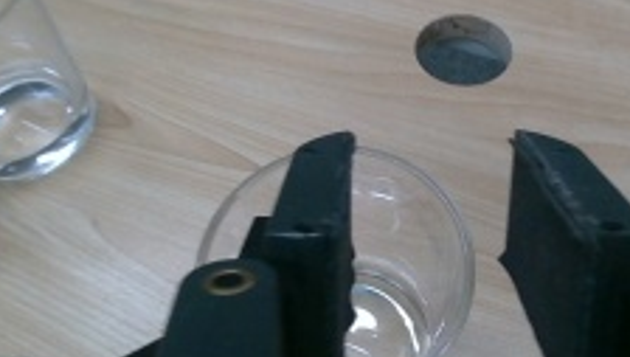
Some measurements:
<question>what depth is pixel [88, 321] at</question>
<answer>~25.3 cm.</answer>
<question>Distance, pixel [88, 321] to pixel [319, 130]?</question>
<answer>~12.5 cm.</answer>
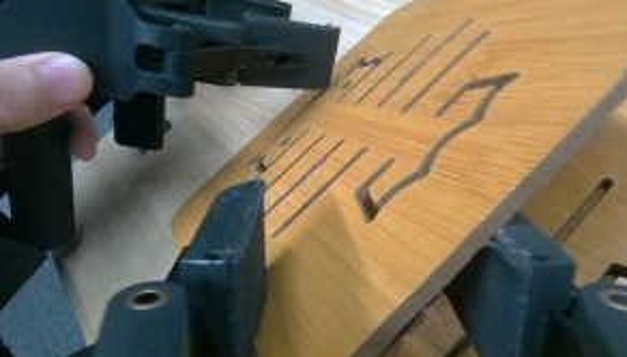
<question>what depth is pixel [134, 80] at</question>
<answer>~14.2 cm.</answer>
<question>Distance, pixel [134, 80] to pixel [245, 233]?</question>
<answer>~8.6 cm.</answer>
